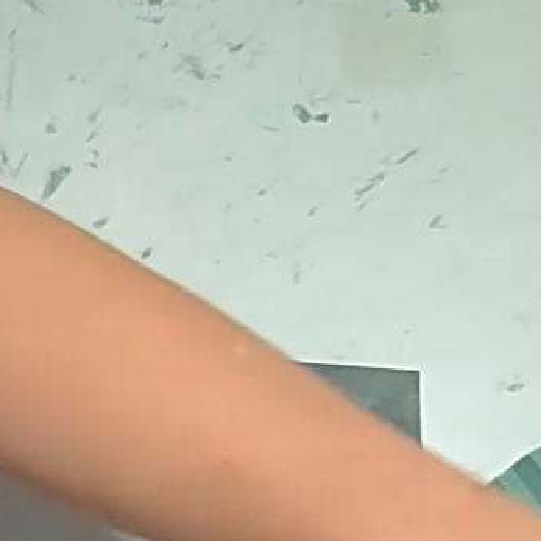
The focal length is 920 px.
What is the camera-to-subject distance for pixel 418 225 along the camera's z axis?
0.554 meters

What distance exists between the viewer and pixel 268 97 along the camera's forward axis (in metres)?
0.591

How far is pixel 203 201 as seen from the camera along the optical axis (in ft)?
1.835

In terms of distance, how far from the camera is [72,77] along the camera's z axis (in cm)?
60.4

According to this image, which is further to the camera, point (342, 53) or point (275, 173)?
point (342, 53)

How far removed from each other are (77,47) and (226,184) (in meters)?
0.164

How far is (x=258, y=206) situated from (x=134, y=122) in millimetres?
102

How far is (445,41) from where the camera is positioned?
0.620m

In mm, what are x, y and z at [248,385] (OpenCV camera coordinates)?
(-6, 31, 253)

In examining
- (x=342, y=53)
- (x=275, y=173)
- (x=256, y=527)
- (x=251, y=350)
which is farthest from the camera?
(x=342, y=53)

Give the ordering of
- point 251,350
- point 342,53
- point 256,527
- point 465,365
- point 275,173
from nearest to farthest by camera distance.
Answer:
point 256,527
point 251,350
point 465,365
point 275,173
point 342,53

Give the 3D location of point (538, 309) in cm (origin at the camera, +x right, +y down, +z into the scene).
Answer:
(15.2, 2.1, 53.0)

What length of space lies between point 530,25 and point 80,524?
0.436 meters

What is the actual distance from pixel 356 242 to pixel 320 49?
0.491 feet

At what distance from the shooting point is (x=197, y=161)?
569 millimetres

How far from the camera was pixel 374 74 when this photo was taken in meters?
0.607

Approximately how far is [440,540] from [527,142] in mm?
401

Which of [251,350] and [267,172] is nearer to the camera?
[251,350]

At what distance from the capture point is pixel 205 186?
563 mm

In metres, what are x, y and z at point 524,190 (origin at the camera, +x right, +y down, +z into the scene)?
(0.155, -0.049, 0.563)

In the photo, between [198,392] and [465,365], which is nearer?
[198,392]

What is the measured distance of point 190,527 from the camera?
9.86 inches

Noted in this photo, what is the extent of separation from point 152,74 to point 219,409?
0.405m
